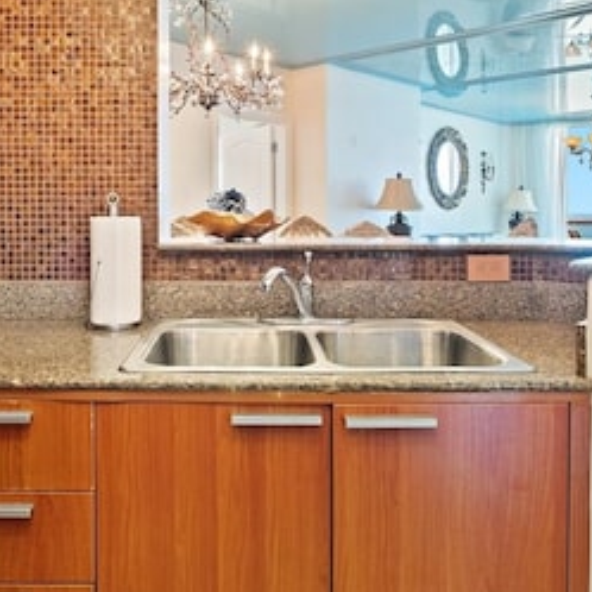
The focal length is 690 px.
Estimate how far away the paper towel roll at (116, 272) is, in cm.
194.3
